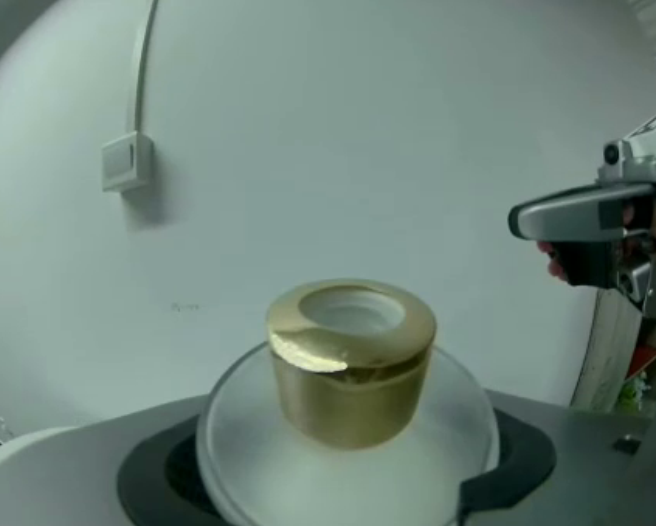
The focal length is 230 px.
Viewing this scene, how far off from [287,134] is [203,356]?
0.422 meters

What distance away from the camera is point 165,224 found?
370mm

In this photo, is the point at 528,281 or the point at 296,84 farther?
the point at 528,281

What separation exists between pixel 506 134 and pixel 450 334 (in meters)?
0.395

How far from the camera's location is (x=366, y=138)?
0.348m

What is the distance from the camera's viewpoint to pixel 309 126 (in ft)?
1.138

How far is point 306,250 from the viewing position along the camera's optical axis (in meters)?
0.375

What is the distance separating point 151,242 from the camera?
14.75 inches

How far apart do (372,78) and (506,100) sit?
10.40 inches

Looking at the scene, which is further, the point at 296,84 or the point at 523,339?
the point at 523,339

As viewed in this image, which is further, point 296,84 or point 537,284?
point 537,284

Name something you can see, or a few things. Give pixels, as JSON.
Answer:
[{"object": "gold cap", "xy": [352, 357]}]

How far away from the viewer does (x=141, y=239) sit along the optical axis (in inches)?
14.71

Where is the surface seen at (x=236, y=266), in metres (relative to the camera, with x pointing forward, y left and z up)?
(0.380, 0.153, -0.004)

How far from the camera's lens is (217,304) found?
0.390 metres

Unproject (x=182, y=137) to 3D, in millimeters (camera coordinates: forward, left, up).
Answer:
(349, 253, 218)

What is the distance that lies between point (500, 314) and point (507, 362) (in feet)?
0.417

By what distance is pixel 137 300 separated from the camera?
1.276ft
